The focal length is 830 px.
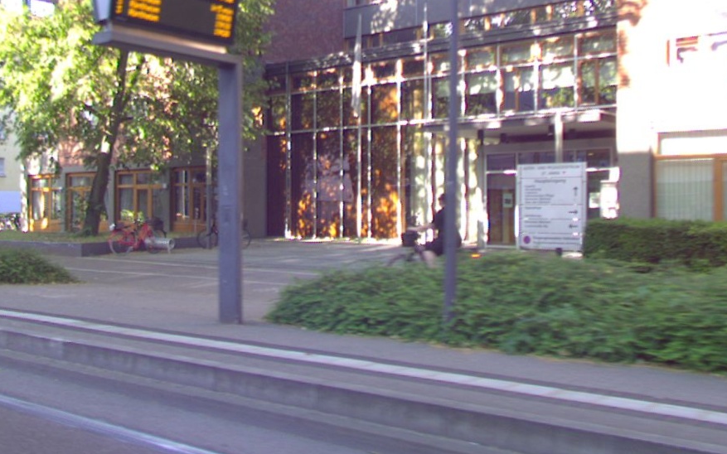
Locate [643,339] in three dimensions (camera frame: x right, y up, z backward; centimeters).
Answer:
(224, -87, -694)

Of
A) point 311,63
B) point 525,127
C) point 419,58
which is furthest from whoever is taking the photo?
point 311,63

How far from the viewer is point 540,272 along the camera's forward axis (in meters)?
8.36

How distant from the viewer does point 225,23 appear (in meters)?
8.56

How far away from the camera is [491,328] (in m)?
7.54

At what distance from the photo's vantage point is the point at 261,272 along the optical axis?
19070mm

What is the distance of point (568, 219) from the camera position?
18307 mm

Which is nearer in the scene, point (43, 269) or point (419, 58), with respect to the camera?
point (43, 269)

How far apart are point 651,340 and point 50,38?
73.3 ft

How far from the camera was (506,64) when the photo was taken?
2883 cm

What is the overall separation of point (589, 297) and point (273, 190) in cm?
2886

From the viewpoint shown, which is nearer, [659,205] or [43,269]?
[43,269]

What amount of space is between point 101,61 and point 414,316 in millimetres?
23183

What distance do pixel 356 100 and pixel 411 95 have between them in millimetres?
9346

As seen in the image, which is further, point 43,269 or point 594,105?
point 594,105

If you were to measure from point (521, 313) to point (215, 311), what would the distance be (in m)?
4.53

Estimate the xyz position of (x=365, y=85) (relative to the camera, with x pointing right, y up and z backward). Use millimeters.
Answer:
(40, 5377, -32234)

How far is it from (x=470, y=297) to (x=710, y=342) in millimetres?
2212

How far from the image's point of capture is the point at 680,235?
16.1m

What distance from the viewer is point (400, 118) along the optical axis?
37.2m

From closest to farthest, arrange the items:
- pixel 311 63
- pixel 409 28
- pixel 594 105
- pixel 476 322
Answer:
pixel 476 322, pixel 594 105, pixel 311 63, pixel 409 28

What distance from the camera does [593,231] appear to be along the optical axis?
17011 millimetres

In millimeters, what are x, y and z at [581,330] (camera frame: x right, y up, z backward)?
(1757, -814, -6964)
